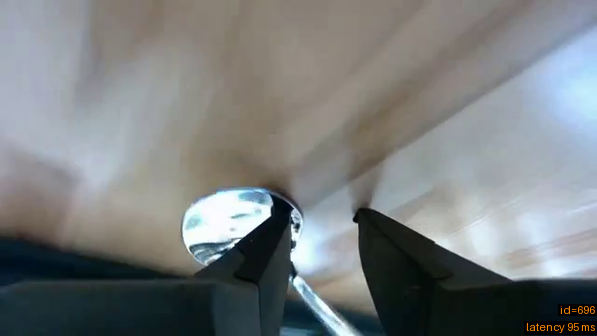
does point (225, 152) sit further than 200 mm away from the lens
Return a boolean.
false
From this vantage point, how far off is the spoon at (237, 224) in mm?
105
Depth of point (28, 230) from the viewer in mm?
110
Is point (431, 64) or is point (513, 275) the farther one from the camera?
point (513, 275)
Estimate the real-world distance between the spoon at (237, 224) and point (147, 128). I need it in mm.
45
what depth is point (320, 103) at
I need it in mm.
72
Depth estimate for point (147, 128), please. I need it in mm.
76
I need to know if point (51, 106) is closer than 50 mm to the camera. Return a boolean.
false
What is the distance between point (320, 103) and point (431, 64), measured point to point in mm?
26
